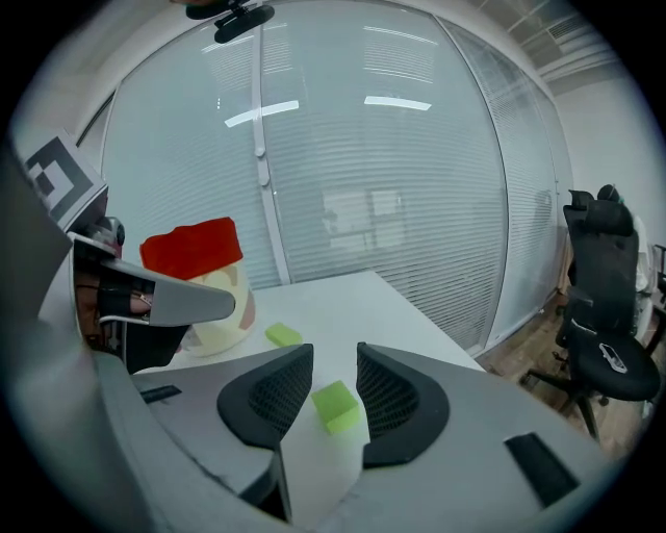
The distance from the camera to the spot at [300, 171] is 0.433 m.
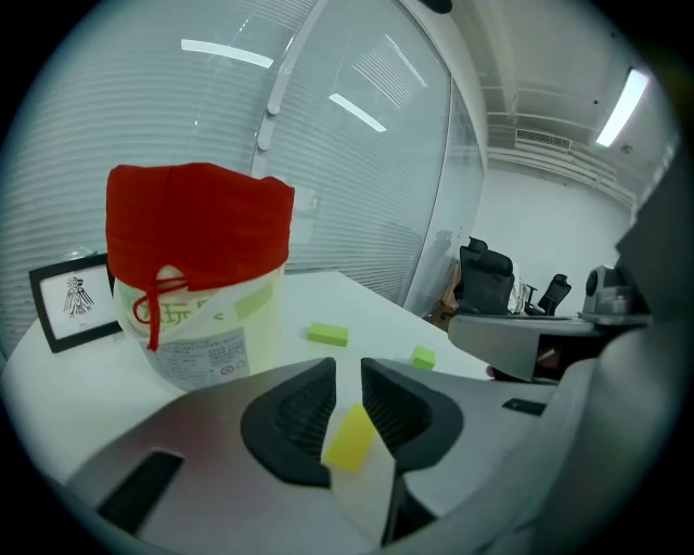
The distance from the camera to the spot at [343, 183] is 0.499 m.
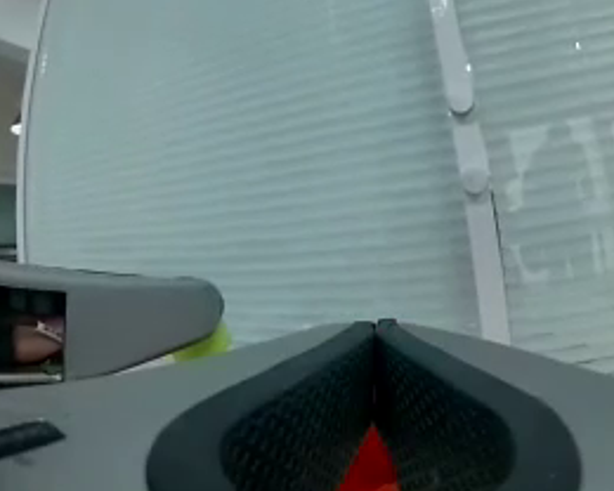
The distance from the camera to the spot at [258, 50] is 0.490 m.
